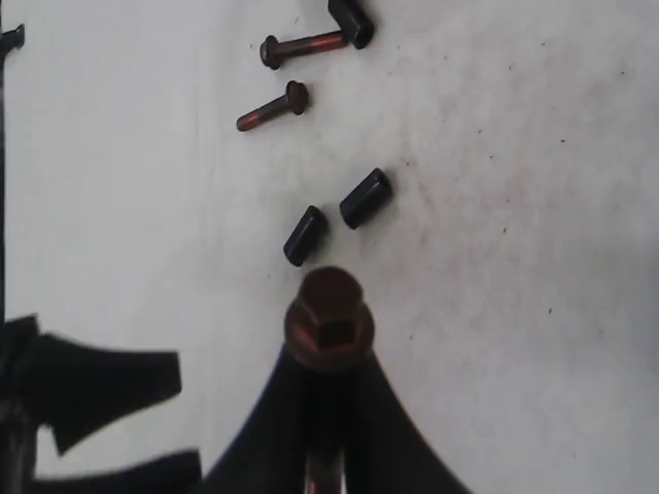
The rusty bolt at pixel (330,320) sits 9.0 cm from the camera.
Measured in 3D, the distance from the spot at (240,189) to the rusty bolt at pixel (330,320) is 29.8 cm.
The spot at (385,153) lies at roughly 29.9 cm from the camera.
